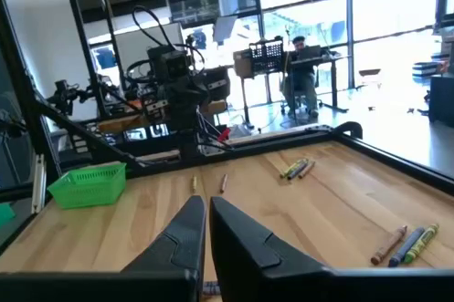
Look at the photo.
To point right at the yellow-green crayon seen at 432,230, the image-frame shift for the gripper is down.
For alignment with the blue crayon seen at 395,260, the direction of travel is right.
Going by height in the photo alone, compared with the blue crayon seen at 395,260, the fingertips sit higher.
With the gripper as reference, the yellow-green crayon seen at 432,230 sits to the right.
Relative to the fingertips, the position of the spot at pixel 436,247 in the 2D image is lower.
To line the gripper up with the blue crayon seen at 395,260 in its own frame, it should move 22.2 cm right and 15.7 cm down.
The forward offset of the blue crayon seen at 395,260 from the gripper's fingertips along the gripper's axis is 16.9 cm.
